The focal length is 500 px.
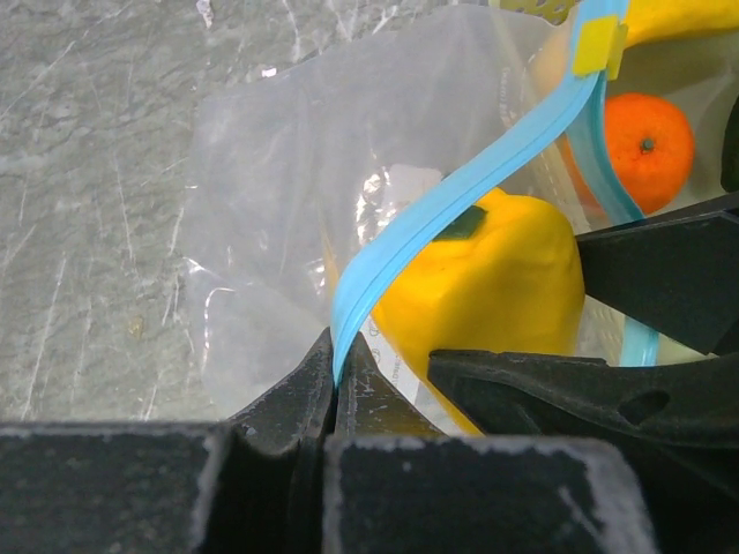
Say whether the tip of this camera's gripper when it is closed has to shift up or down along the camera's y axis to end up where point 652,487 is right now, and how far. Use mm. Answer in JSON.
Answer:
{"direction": "down", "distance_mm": 18}

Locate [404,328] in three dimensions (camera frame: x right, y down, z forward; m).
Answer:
(0.011, 0.017, 0.162)

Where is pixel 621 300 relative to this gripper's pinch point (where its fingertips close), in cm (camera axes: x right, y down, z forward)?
(9.6, -1.0, 2.7)

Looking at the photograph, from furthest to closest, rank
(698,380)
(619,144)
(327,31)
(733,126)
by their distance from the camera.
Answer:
1. (327,31)
2. (733,126)
3. (619,144)
4. (698,380)

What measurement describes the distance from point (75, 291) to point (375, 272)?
0.379 m

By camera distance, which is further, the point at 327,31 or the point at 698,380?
the point at 327,31

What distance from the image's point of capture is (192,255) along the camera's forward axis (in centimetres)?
39.0

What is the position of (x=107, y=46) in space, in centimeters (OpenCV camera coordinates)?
(-21.5, -18.9, 40.5)

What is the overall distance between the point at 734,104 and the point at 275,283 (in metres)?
0.346

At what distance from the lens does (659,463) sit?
0.267 feet

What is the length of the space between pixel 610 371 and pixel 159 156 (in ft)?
1.255

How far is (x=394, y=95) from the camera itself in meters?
0.367

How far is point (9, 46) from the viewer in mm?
417

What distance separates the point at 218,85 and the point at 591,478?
416 millimetres

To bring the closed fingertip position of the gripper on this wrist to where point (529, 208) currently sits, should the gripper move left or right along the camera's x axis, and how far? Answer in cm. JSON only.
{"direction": "right", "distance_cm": 5.8}

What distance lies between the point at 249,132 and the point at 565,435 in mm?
338

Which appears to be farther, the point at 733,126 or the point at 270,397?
the point at 733,126

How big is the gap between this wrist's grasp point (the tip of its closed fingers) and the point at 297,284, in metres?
0.226

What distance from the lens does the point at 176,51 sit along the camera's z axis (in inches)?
15.61

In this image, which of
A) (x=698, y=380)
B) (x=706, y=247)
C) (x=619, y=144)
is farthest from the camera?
(x=619, y=144)

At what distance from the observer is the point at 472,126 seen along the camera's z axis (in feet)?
1.163

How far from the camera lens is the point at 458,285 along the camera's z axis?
0.152 metres

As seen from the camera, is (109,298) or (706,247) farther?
(109,298)

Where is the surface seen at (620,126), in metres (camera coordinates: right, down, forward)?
(0.144, -0.086, 0.285)

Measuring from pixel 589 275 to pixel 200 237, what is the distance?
299 mm

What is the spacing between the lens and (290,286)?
1.219 feet

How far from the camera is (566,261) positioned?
0.162m
